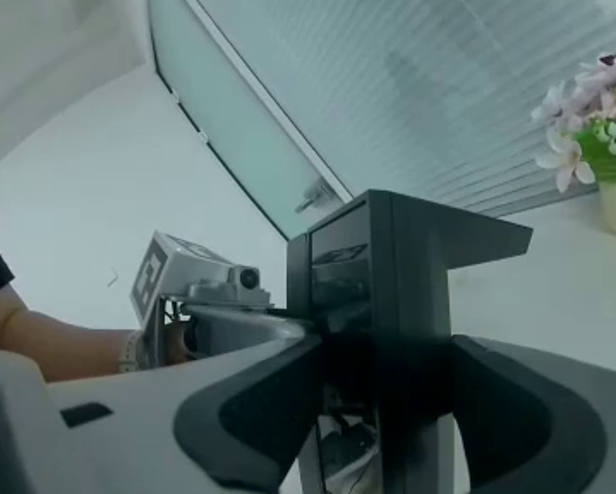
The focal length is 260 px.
**Question:** camera to the spot at pixel x=529, y=100 longer than camera to the spot at pixel x=160, y=119? (Y/N)
**Answer:** N

**Question:** Tell me the distance from the viewpoint to the spot at pixel x=263, y=7. Report lengths in centimetres. Leave out the unit.
**Answer:** 48.1

**Question:** Which is farther out, the spot at pixel x=527, y=2 or the spot at pixel x=266, y=42?
**Answer:** spot at pixel x=266, y=42

**Question:** Work out how far the spot at pixel x=410, y=6 is from the spot at pixel x=160, y=119. Report lengths in centimetres. Leave out the unit.
**Answer:** 165.2

**Question:** Please tell me whether the spot at pixel x=167, y=81 or the spot at pixel x=410, y=6 is farther from the camera.
**Answer:** spot at pixel x=167, y=81

**Question:** Distance from the spot at pixel x=266, y=42 to the spot at pixel x=263, y=7, in centimetres? Leave out the unit.
**Answer:** 8.8

**Question:** Kindly provide the distance between the spot at pixel x=167, y=81 and the spot at pixel x=527, y=2. Report lengths in centimetres. Leave out the unit.
**Answer:** 185.6

